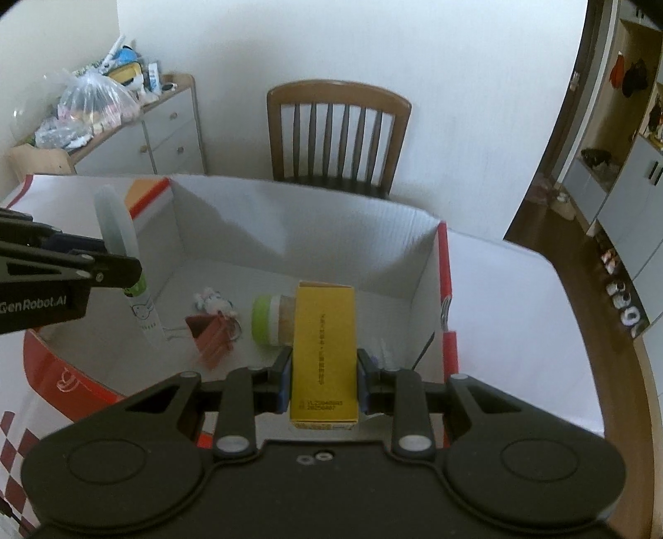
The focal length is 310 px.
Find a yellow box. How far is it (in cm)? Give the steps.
Location: (324, 357)
Opposite edges: (292, 354), (356, 357)
Span in pixels = √((356 − 292)² + (357 − 354)²) = 64 px
Real span ≈ 2.7 cm
Distance from the camera = focal length × real span ÷ span in pixels = 310 × 2.7 ÷ 64 = 13.1 cm
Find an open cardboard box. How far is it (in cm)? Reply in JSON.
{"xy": [290, 232], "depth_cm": 30.2}
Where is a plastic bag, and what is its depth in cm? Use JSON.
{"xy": [95, 104], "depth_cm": 54.5}
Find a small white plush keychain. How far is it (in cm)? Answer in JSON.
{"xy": [211, 302], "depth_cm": 28.7}
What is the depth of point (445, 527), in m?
0.03
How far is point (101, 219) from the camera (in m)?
0.14
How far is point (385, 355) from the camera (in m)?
0.28
